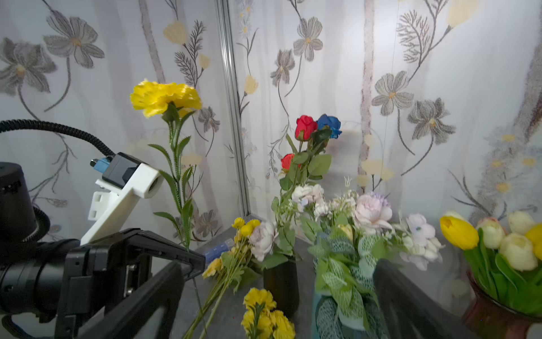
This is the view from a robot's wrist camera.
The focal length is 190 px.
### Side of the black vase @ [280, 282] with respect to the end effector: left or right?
Right

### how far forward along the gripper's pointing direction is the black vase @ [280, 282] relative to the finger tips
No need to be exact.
Roughly 227mm

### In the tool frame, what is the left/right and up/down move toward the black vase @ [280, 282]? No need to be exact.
Right: 11mm / down: 346mm

